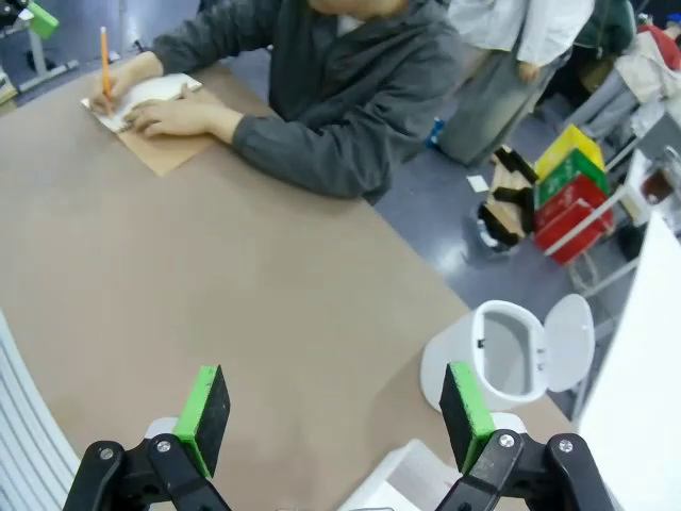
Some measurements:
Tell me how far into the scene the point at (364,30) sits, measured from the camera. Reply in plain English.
The camera is separated from the point at (364,30) by 0.586 metres.
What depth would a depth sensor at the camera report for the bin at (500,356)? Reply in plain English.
In this image, the depth of the bin at (500,356) is roughly 0.526 metres.
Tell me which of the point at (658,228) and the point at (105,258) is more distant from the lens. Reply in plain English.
Of the point at (658,228) and the point at (105,258), the more distant from the viewpoint is the point at (658,228).
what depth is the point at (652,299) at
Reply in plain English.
The image puts the point at (652,299) at a depth of 0.858 metres.
